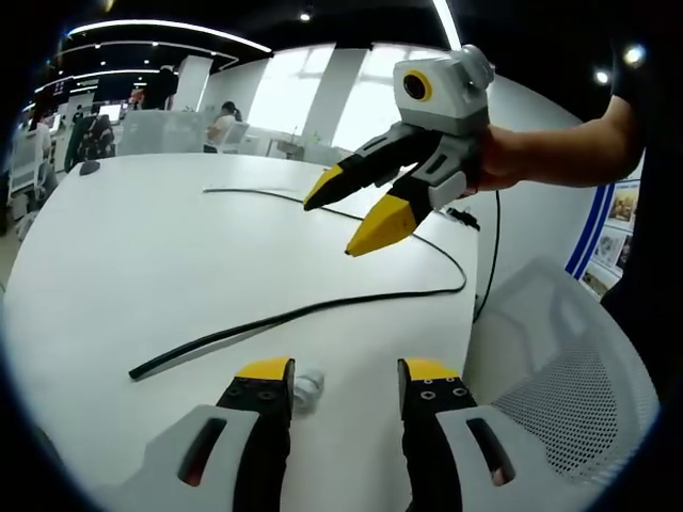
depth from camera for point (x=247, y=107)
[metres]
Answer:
Maybe 3.958 metres.
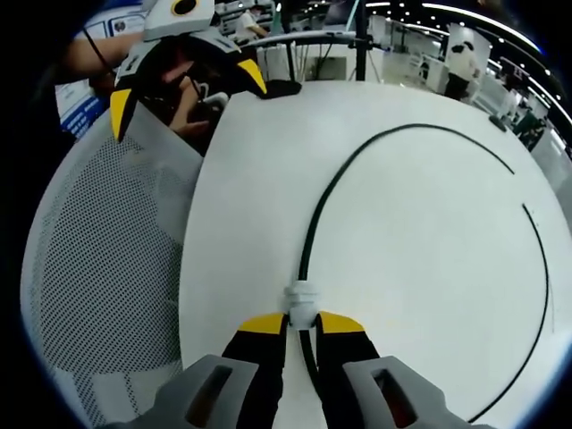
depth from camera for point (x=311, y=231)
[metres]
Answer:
Maybe 0.164 metres.
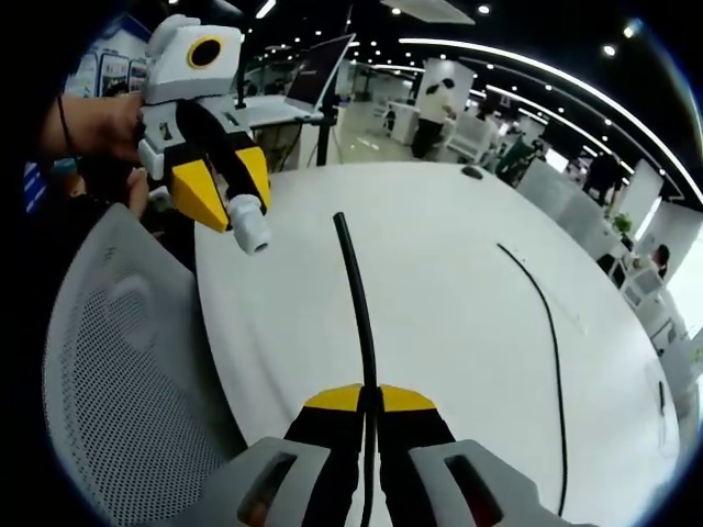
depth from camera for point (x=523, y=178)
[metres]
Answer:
Maybe 0.878 metres.
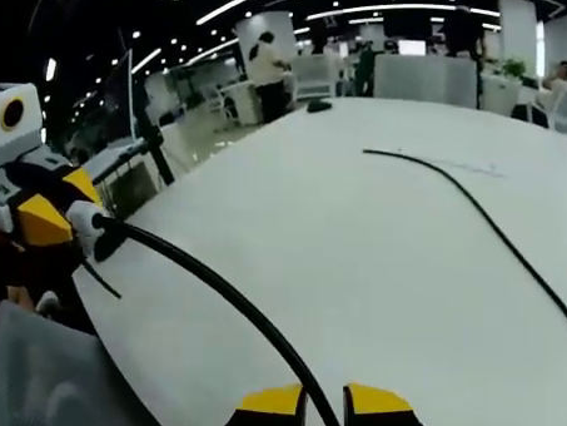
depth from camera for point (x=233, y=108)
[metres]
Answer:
Maybe 4.443 metres.
